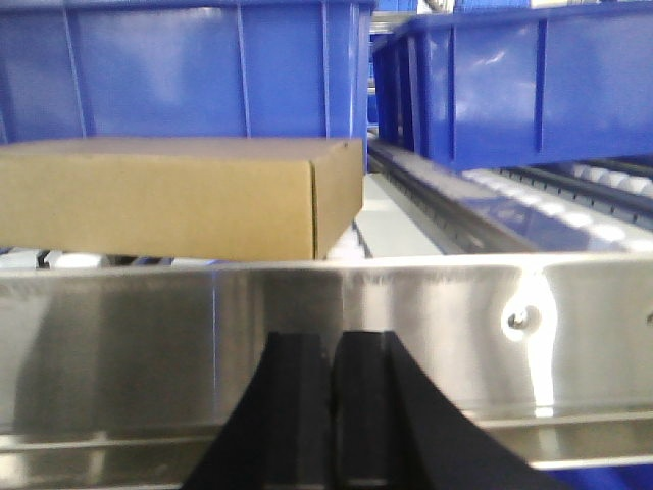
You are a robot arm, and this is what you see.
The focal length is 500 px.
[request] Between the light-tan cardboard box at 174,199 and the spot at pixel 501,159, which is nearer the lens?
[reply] the light-tan cardboard box at 174,199
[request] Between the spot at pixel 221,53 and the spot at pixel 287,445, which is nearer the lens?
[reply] the spot at pixel 287,445
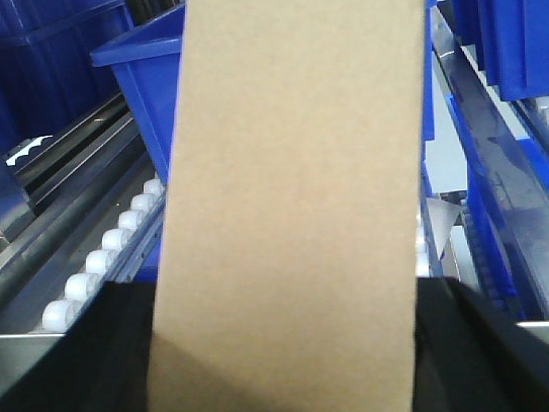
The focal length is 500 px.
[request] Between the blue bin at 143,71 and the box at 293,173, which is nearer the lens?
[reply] the box
